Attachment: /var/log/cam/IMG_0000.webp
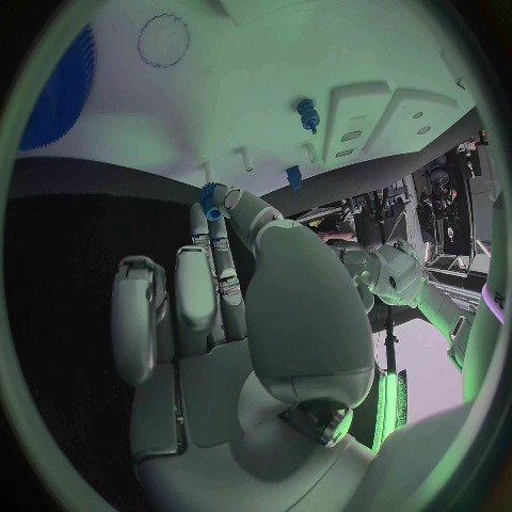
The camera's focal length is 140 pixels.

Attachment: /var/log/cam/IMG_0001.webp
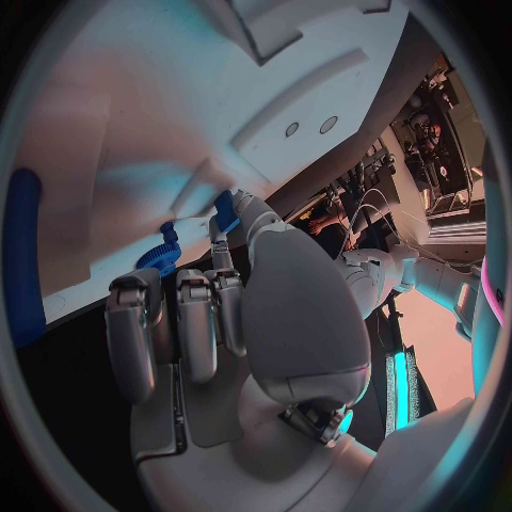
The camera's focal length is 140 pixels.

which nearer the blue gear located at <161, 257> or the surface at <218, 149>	the surface at <218, 149>
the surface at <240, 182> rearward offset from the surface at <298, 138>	25 mm
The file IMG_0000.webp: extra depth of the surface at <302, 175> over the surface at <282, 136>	101 mm
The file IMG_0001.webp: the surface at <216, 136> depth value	75 mm
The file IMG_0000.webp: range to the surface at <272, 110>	88 mm
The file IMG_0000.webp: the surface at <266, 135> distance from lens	117 mm
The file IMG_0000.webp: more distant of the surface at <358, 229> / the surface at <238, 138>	the surface at <358, 229>
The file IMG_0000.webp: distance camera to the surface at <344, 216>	1248 mm
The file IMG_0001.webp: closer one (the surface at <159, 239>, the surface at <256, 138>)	the surface at <256, 138>
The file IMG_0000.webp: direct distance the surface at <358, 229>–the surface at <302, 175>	1258 mm
